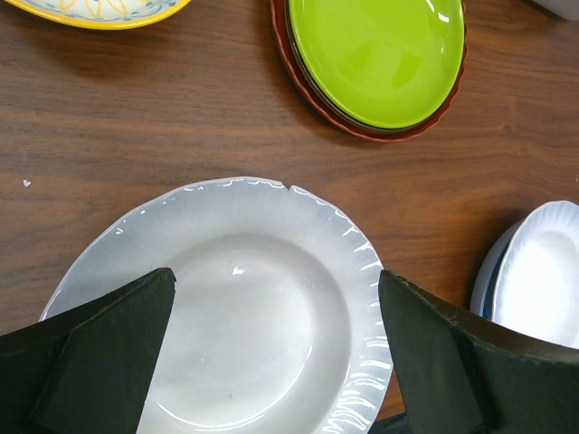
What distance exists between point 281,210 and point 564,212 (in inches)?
11.12

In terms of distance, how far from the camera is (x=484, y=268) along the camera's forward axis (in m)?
0.31

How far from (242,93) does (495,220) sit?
0.873ft

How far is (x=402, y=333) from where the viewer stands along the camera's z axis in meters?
0.12

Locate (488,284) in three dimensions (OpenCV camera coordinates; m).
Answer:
(0.162, 0.054, 0.293)

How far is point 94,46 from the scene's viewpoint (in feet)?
0.64

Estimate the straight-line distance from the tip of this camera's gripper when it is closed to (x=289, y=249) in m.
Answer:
0.07

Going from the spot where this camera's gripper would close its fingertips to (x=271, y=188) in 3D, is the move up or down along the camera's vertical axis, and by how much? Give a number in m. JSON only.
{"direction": "up", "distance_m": 0.042}

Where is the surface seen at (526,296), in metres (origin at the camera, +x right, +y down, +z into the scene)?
(0.224, 0.074, 0.337)

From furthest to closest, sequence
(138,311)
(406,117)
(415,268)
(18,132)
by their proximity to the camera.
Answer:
1. (415,268)
2. (406,117)
3. (18,132)
4. (138,311)

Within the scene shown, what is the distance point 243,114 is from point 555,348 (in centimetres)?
20.6

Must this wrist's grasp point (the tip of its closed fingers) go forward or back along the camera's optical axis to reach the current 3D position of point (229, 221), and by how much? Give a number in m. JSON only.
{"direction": "forward", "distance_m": 0.049}

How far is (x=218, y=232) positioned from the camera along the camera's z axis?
0.647 ft

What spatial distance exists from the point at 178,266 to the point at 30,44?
139mm

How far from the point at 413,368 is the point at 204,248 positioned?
0.439 ft

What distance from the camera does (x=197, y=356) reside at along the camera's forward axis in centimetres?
21.9

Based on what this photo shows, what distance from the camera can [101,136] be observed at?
19.8 centimetres

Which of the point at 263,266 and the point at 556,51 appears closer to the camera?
the point at 263,266

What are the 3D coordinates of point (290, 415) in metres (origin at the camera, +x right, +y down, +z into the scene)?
(-0.003, 0.130, 0.233)

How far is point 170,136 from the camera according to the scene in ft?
0.70

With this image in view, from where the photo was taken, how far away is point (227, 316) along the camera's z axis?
0.23 metres

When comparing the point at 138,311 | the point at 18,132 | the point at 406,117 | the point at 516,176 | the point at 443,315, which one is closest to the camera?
the point at 443,315

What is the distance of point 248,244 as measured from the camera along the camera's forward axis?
0.22 meters

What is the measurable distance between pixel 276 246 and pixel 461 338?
5.89 inches

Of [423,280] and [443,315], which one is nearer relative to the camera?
[443,315]

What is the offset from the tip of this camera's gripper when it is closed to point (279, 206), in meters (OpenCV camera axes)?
(-0.001, -0.032, 0.054)
